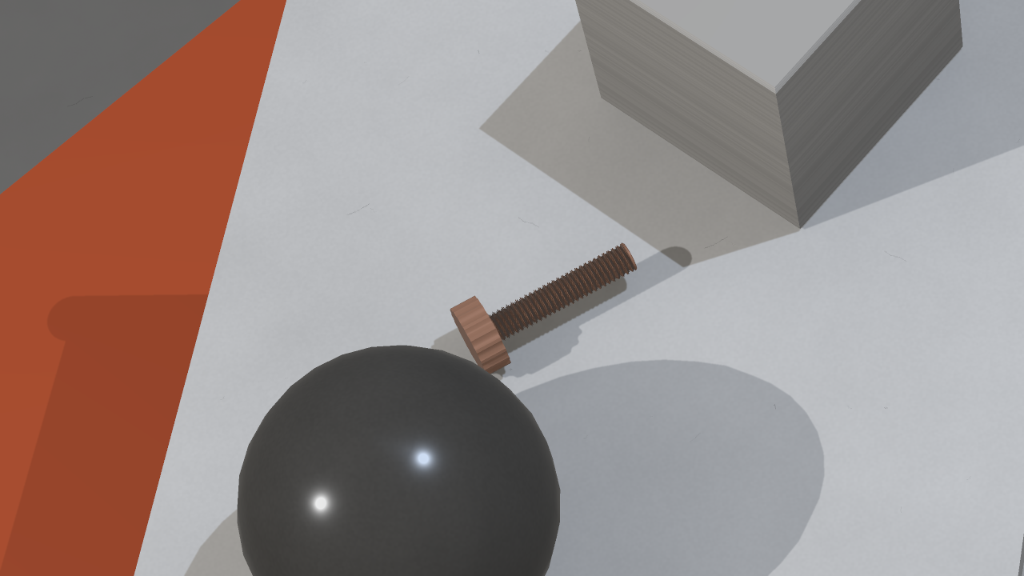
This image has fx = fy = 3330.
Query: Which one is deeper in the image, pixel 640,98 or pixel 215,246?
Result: pixel 215,246
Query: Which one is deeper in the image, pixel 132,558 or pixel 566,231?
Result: pixel 132,558
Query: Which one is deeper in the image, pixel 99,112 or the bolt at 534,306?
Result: pixel 99,112
